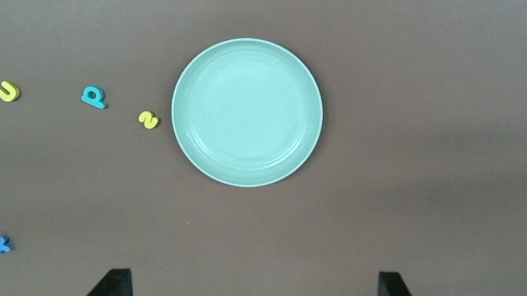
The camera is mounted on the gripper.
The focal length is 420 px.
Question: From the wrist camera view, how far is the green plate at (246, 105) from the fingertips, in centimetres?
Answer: 41.4 cm.

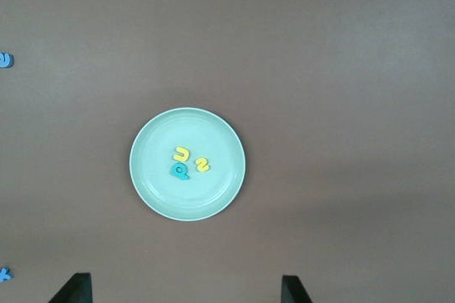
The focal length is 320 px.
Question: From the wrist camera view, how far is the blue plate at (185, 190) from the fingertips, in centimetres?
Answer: 41.9 cm.

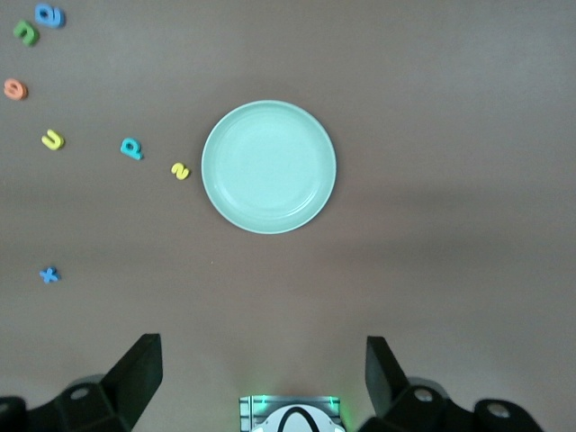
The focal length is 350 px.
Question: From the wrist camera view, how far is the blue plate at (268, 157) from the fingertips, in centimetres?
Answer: 39.4 cm.

